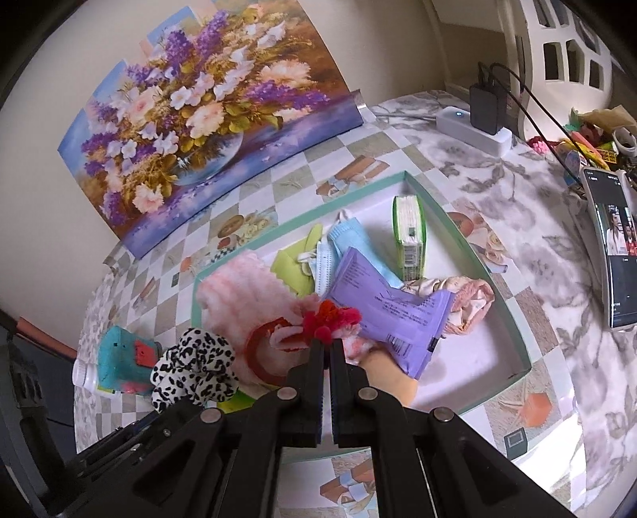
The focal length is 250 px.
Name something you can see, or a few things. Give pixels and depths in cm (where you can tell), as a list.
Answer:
- floral pink scrunchie [470, 299]: 15.7 cm
- green tissue pack [410, 239]: 15.9 cm
- phone [613, 247]
- charger [487, 109]: 19.3 cm
- purple packet [390, 315]: 14.9 cm
- pink fluffy cloth [247, 295]: 20.2 cm

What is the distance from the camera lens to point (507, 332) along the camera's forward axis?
0.147m

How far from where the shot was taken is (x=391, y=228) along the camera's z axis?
0.244 meters

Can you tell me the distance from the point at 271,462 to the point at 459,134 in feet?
1.288

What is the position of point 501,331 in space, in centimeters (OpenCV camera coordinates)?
(14.2, 4.0, 15.4)

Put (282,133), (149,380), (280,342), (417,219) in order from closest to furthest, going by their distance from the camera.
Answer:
(280,342), (417,219), (149,380), (282,133)

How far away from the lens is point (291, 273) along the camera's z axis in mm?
263

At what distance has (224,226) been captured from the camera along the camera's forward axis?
0.368 metres

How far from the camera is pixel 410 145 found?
0.296m

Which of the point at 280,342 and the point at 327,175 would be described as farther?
the point at 327,175

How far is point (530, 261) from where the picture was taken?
171 millimetres

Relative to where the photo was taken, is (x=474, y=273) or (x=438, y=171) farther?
(x=438, y=171)

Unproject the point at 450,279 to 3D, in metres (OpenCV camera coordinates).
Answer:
(0.098, -0.001, 0.170)

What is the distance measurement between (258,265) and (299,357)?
9.3 cm

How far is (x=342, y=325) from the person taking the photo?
0.429 ft

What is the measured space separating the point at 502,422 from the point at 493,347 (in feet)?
0.210

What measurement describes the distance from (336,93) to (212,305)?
378 millimetres

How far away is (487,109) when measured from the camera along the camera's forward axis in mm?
193
